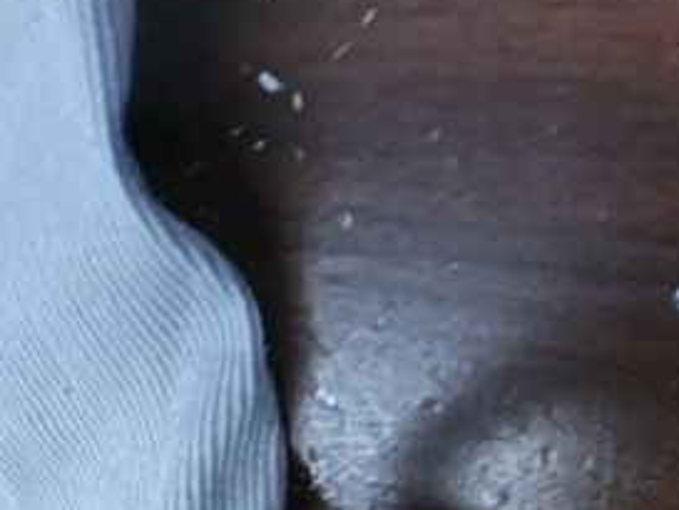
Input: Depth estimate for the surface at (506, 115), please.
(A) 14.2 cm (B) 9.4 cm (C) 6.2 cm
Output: B
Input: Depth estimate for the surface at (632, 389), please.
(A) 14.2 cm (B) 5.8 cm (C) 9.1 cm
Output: C
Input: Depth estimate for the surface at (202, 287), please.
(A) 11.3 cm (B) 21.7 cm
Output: A
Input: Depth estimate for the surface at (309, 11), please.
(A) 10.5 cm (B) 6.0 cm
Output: A
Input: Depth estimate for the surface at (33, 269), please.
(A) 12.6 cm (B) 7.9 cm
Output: A
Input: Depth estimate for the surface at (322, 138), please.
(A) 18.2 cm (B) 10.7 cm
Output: B
